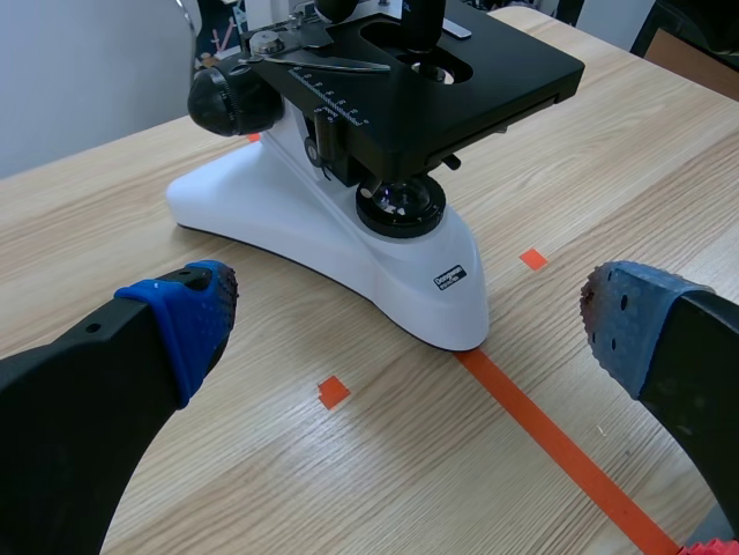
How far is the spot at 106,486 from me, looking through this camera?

The distance from the camera to the spot at 106,486 is 3.0in.

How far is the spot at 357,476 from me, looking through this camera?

The distance from the camera to the spot at 357,476 is 11.3in.

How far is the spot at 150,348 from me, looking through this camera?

The distance from the camera to the spot at 150,348 is 3.4in.

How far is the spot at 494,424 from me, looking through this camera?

The distance from the camera to the spot at 494,424 is 12.2in.

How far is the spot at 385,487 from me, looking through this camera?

The distance from the camera to the spot at 385,487 is 11.2in.

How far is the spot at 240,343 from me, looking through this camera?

The distance from the camera to the spot at 240,343 is 13.6in.

